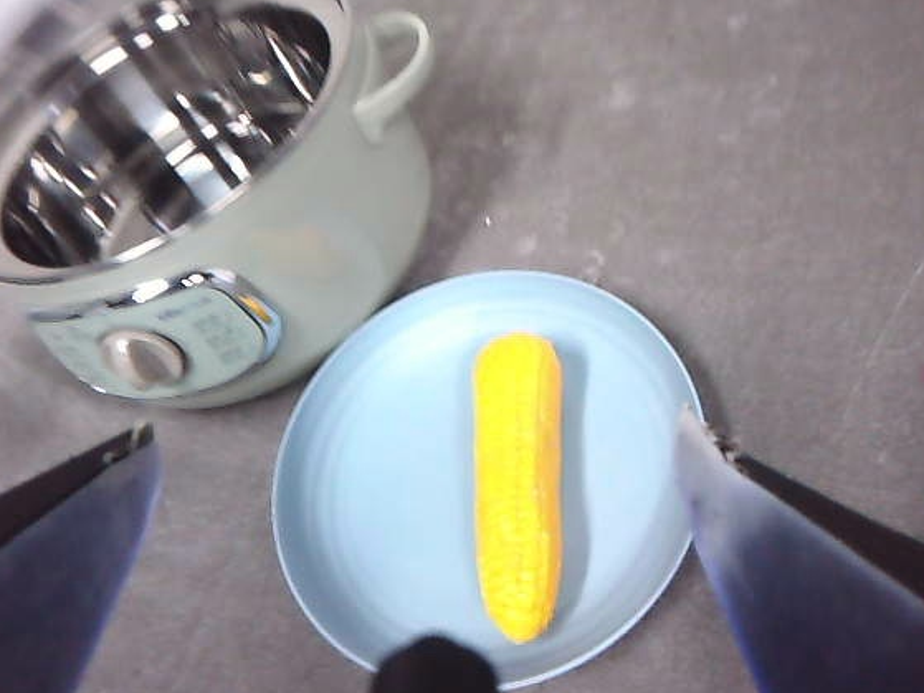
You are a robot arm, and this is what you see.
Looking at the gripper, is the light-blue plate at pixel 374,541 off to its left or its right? left
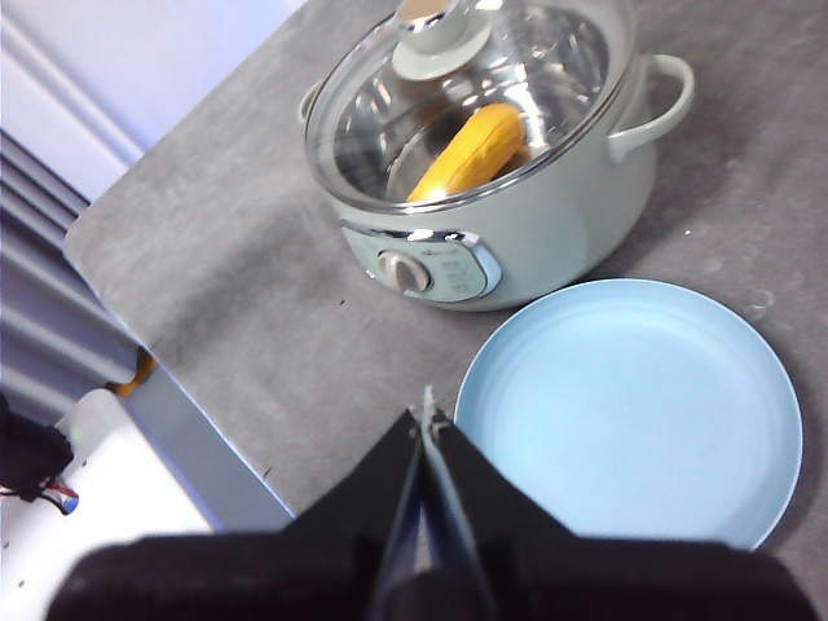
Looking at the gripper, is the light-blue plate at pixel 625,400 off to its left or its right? right
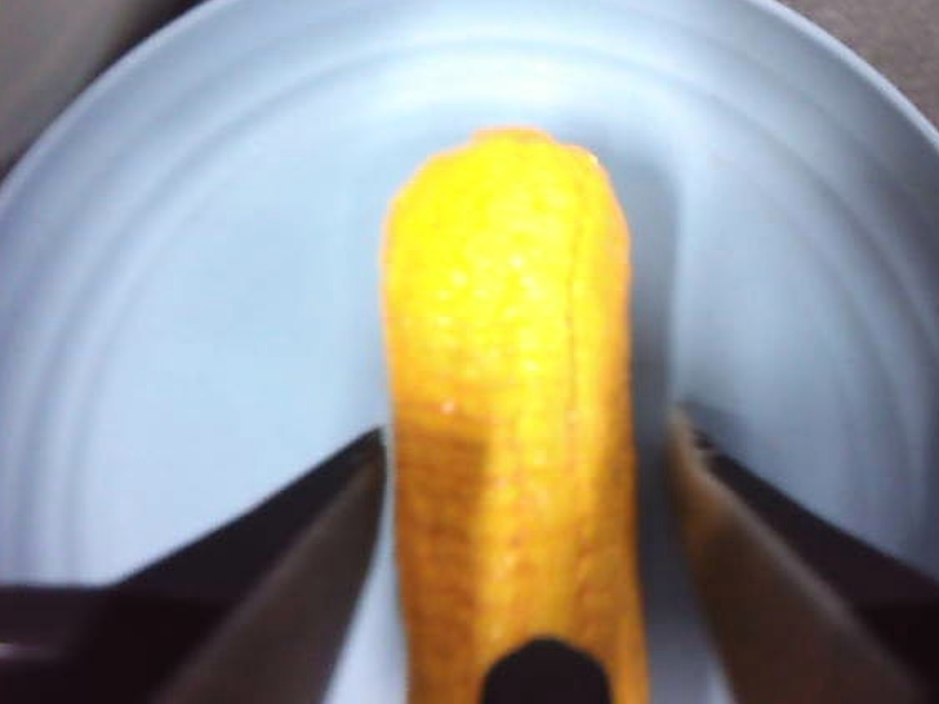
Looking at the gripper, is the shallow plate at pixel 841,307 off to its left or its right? right
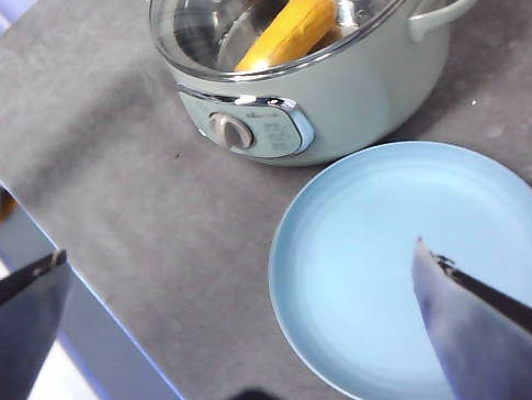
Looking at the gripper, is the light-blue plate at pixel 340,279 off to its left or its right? right
